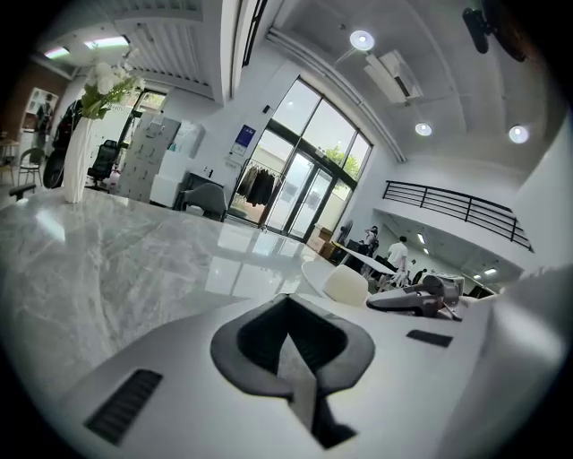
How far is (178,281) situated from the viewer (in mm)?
191

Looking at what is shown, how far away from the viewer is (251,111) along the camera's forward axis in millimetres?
2474

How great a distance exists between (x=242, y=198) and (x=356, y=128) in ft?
14.764

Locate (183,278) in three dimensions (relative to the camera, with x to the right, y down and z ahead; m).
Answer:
(-0.188, 0.090, 0.205)

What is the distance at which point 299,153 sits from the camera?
353.2 centimetres

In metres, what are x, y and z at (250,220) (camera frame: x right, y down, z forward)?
(-1.000, -0.232, 3.638)

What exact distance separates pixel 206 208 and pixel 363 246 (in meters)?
4.158

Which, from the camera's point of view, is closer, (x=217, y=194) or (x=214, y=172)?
(x=217, y=194)

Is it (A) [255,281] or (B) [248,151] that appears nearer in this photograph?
(A) [255,281]

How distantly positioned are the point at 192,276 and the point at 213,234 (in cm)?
23.0

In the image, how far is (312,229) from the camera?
438.2 cm

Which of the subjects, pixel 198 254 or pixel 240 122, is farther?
pixel 240 122

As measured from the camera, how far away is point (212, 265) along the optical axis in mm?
282

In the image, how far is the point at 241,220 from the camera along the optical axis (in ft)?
11.571

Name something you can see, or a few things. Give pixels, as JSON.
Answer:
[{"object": "white chair", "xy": [344, 283]}]

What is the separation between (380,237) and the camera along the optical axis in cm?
533.0

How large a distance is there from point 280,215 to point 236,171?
5.638 feet

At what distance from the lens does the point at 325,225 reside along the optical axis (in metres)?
4.524
